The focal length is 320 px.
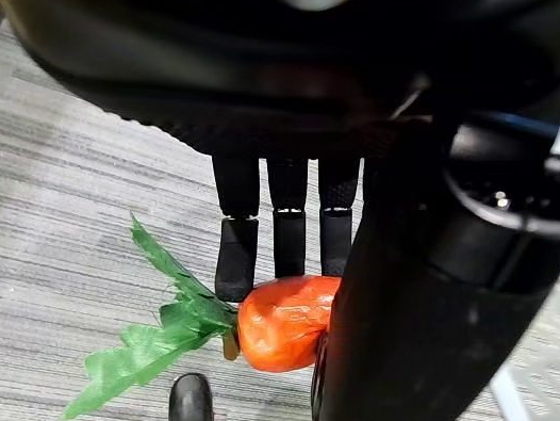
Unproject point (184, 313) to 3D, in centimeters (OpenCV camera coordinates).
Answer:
(-4.0, 4.4, 13.9)

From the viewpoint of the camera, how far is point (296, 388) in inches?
24.69

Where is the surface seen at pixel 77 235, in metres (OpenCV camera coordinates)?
(-0.377, 0.048, 0.656)

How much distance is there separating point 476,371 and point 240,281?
0.338 feet

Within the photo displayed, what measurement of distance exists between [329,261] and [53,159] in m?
0.721

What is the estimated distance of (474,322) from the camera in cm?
5.1

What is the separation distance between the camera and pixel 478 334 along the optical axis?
5.2 cm

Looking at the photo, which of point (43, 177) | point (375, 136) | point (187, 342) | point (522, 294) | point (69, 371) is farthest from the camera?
point (43, 177)

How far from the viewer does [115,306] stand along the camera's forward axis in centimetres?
62.2

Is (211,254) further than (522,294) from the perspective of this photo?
Yes

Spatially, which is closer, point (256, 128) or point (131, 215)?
point (256, 128)

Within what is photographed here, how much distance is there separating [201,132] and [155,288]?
622 millimetres

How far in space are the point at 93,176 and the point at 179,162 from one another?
16.3 centimetres

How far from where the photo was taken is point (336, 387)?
0.074m

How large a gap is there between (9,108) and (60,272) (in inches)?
13.88

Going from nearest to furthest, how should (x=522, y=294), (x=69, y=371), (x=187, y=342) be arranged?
(x=522, y=294) < (x=187, y=342) < (x=69, y=371)

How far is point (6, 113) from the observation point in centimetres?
71.6

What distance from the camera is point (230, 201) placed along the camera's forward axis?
149 millimetres

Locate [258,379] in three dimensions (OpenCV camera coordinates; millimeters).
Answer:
(-43, 333, 621)

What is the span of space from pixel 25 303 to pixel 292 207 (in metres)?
0.645

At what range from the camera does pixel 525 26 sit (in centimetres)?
4.6

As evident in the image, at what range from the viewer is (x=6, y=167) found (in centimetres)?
67.9

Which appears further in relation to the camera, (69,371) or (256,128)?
(69,371)
